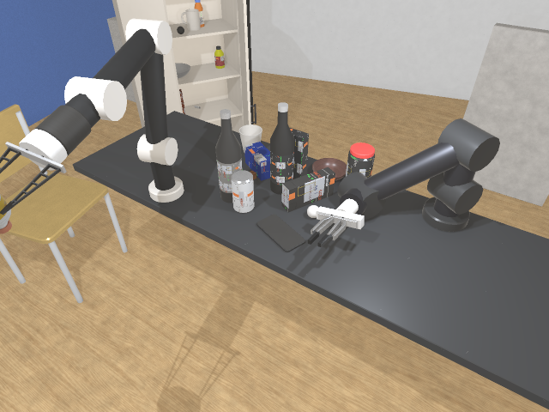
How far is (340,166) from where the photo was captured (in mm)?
1409

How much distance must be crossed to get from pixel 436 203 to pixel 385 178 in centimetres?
19.1

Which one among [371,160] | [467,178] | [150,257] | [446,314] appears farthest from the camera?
[150,257]

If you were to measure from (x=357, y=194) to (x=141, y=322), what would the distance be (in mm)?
1346

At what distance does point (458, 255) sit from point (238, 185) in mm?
650

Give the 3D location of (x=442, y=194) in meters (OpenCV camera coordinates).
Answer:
(0.480, -0.033, 1.135)

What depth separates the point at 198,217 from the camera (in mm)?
1224

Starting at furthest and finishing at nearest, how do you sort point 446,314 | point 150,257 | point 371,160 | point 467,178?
point 150,257, point 371,160, point 467,178, point 446,314

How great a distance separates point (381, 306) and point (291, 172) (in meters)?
0.512

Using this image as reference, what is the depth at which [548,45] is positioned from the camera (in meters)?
2.165

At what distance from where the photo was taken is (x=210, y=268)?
2222mm

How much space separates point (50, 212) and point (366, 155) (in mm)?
1513

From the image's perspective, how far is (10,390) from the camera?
1.690 metres

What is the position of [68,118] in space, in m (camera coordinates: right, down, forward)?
(-0.399, -0.170, 0.767)

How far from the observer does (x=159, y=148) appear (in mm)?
1168

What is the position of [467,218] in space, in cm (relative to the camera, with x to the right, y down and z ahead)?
(56.8, 3.7, 117.0)

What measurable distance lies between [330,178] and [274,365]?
38.27 inches

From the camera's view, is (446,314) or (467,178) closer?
(446,314)

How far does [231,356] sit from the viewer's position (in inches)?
71.26

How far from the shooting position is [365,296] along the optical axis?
0.993 m

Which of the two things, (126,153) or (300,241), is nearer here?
(300,241)

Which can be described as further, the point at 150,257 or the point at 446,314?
the point at 150,257

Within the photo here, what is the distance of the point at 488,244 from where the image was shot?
113.6cm
